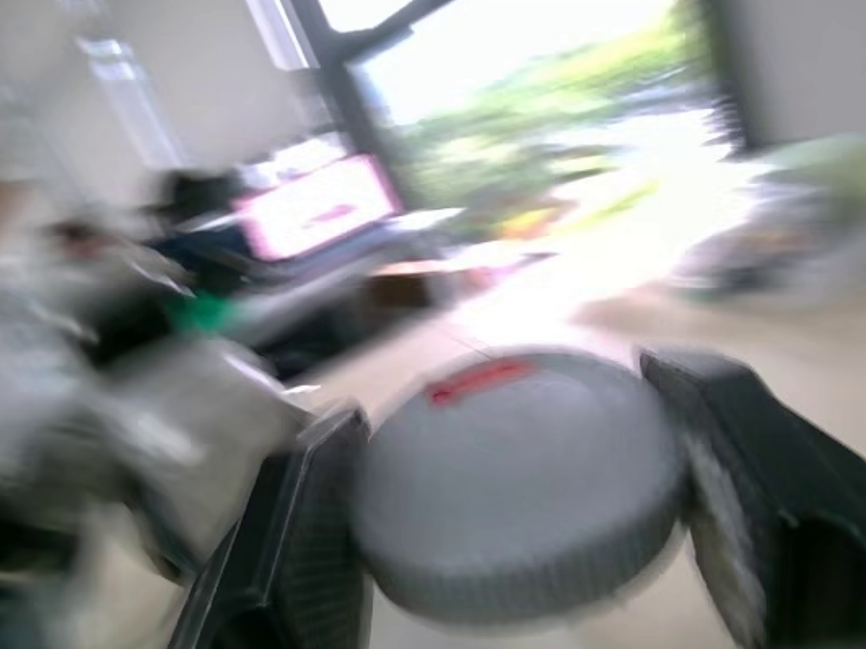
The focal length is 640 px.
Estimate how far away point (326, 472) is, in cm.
8.9
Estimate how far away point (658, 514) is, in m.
0.075
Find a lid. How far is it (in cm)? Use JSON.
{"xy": [520, 477], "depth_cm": 8.3}
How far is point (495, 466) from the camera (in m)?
0.086
